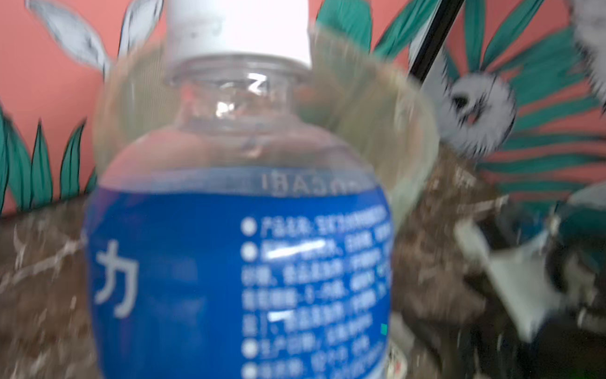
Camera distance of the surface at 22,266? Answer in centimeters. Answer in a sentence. The surface at 22,266 lies at roughly 39.5 cm from the camera.
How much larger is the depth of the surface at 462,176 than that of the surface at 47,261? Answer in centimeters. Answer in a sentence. The additional distance from the camera to the surface at 462,176, beyond the surface at 47,261, is 27.0 cm.
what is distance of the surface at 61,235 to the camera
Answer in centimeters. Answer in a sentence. The surface at 61,235 has a depth from the camera of 43.5 cm.
